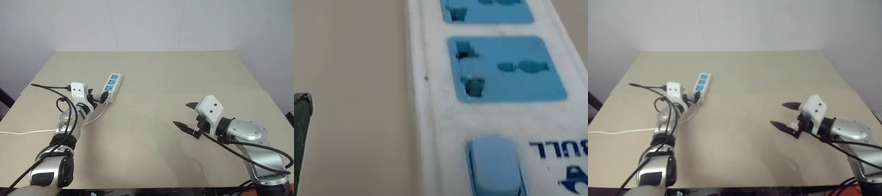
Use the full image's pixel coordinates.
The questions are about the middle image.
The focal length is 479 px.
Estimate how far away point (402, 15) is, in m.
0.235
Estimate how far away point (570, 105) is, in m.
0.134
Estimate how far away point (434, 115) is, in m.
0.130
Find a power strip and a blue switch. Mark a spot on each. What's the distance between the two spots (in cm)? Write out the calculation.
Power strip: at (500, 119), depth ≈ 12.9 cm
Blue switch: at (495, 168), depth ≈ 11.3 cm
Offset across the image ≈ 1.1 cm
Depth offset = 12.9 − 11.3 = 1.6 cm
Straight-line distance = √(offset across the image² + depth offset²) = √(1.1² + 1.6²) = 1.9 cm
